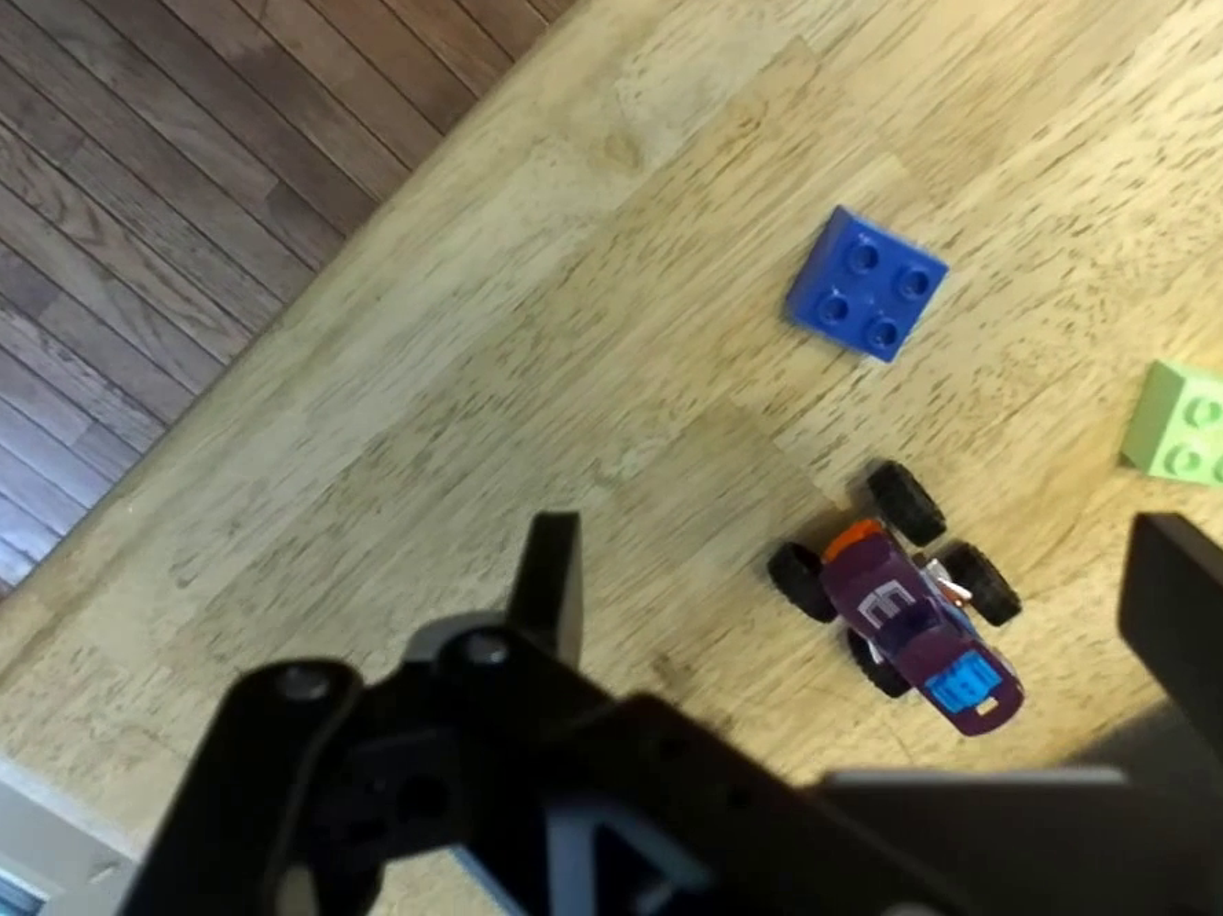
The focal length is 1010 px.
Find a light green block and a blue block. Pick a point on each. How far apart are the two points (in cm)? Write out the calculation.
Light green block: pixel (1211, 427), depth ≈ 29.5 cm
Blue block: pixel (867, 285), depth ≈ 28.0 cm
Difference across the image ≈ 11.1 cm
Depth difference = 29.5 - 28.0 = 1.5 cm
Distance = √(difference across the image² + depth difference²) = √(11.1² + 1.5²) = 11.2 cm
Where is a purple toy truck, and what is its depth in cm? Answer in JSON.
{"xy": [916, 626], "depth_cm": 29.5}
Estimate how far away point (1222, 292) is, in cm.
30.1
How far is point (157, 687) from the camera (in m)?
0.354
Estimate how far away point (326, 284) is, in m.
0.299
